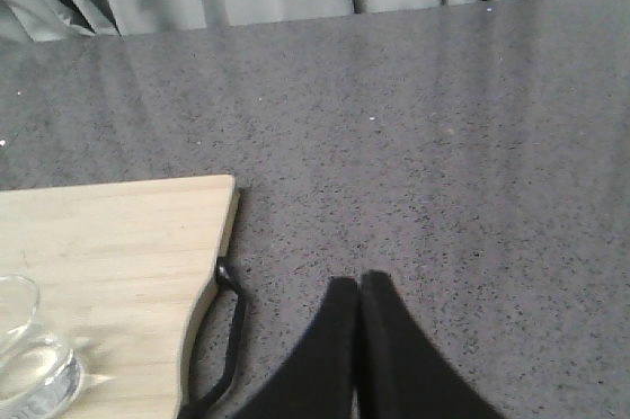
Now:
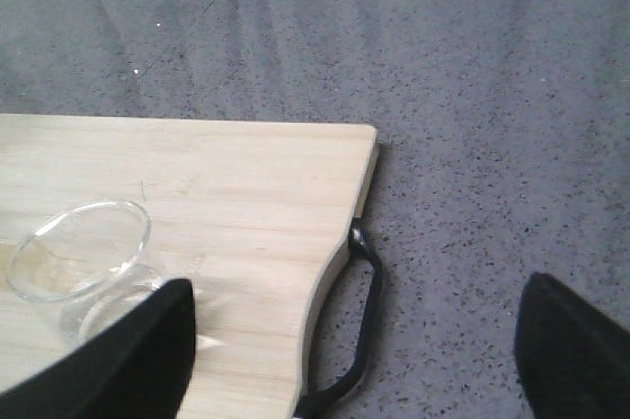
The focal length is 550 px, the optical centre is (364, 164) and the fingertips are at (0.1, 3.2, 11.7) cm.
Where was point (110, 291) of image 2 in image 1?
[9, 351]
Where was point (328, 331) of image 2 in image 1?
[203, 353]
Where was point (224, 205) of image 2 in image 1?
[103, 262]
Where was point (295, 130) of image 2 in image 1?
[162, 186]
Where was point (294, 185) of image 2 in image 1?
[165, 236]
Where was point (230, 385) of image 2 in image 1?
[122, 408]
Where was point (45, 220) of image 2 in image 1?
out of view
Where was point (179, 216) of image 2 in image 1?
[63, 277]
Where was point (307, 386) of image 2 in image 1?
[187, 398]
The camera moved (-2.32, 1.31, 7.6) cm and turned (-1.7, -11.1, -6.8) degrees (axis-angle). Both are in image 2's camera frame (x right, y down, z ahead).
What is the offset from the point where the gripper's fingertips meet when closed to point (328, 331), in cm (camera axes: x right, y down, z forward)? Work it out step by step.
Same point in image 1: (203, 353)
Lens distortion: small, but the point shifts too little to triangulate reliably
Depth by eye ≈ 24.9 cm
Right of the camera = (x - centre x) × depth / focal length = (328 - 364) × 24.9 / 550 = -1.6 cm
Down from the camera = (y - centre y) × depth / focal length = (331 - 164) × 24.9 / 550 = 7.6 cm
Offset = (right, down, depth) - fingertips = (-1.6, 7.6, 24.9) - (0.1, 3.2, 11.7) = (-1.7, 4.4, 13.2) cm
Between the fingers? no
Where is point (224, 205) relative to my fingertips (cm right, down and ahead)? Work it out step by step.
Same point in image 1: (103, 262)
Lens distortion: small
Corrected for the turn = (103, 262) rotated by (1.7, 11.1, 6.8) degrees = (217, 216)
Shift in y = 216 - 205 = 11 px
Pixels from centre = 216 - 164 = 52 px
Depth = (focal length × move down - pixels from centre × move ahead) / shift = (550 × 1.31 - 52 × 7.6) / 11 = (720.5 - 395.2) / 11 = 325.3 / 11 = 29.6 cm
Right of the camera = (x - centre x) × depth / focal length = (224 - 364) × 29.6 / 550 = -7.5 cm
Down from the camera = (y - centre y) × depth / focal length = (205 - 164) × 29.6 / 550 = 2.2 cm
Offset = (right, down, depth) - fingertips = (-7.5, 2.2, 29.6) - (0.1, 3.2, 11.7) = (-7.6, -1.0, 17.9) cm
Between the fingers? no
